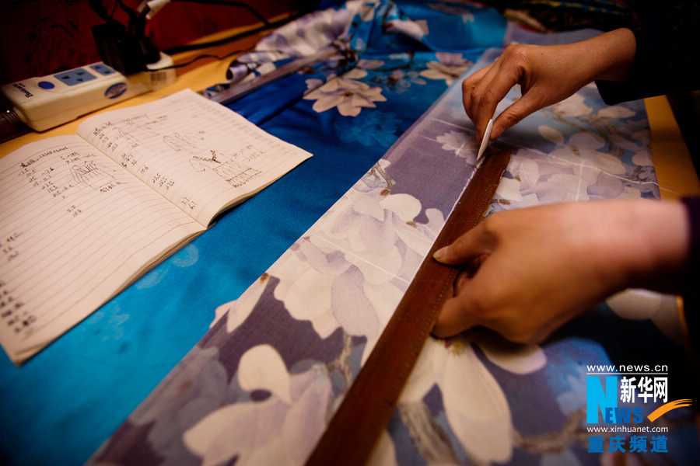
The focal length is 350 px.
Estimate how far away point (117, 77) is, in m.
0.321
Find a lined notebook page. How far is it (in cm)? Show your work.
Position in the image: (192, 150)
Edge pixels: (80, 126), (288, 171)
Size in the image = √((288 - 80)² + (171 - 126)²) = 213 px
True size ≈ 17.0 cm
Depth = focal length × true size / size in the image = 350 × 17.0 / 213 = 27.9 cm
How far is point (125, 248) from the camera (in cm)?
21.6
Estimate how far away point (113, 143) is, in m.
0.267
